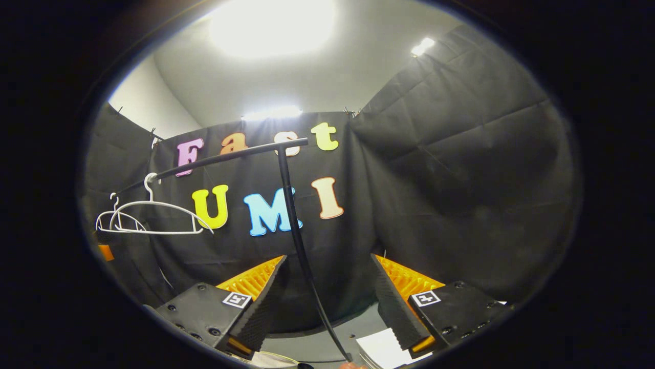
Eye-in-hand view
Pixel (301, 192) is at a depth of 102.5cm.
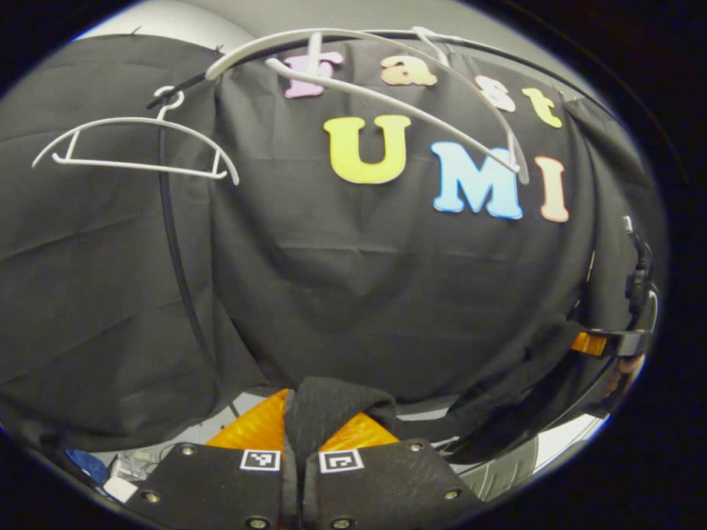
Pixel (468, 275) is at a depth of 84.9cm.
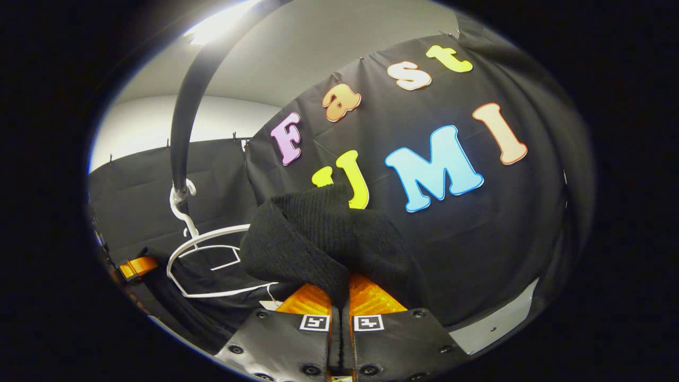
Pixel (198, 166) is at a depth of 88.8cm.
